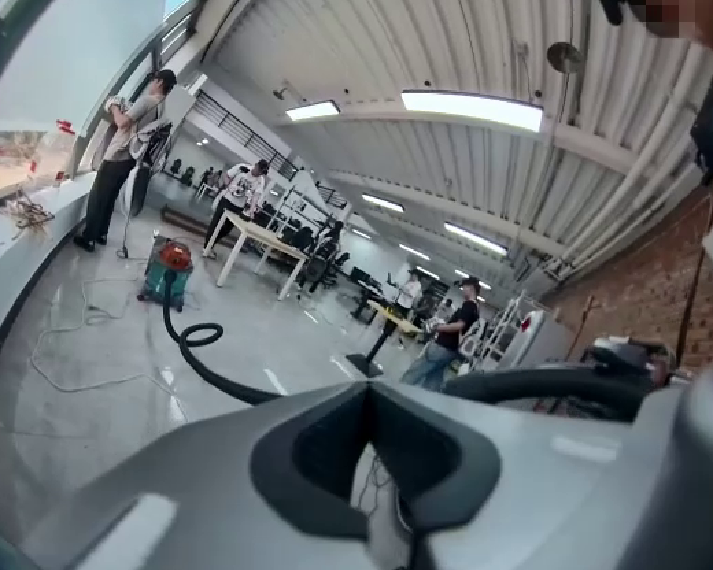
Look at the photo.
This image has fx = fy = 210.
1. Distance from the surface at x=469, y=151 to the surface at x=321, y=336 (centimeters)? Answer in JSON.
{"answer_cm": 288}
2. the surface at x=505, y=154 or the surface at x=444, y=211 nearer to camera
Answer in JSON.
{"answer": "surface at x=505, y=154"}
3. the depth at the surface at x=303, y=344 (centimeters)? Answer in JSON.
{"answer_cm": 206}
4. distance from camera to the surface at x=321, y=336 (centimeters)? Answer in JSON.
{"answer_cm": 251}
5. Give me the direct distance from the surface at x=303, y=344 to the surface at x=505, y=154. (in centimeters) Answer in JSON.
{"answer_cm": 296}
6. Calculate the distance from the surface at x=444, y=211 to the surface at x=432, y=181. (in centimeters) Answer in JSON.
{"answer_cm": 58}
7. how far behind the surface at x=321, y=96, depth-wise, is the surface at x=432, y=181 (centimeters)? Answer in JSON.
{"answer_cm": 76}
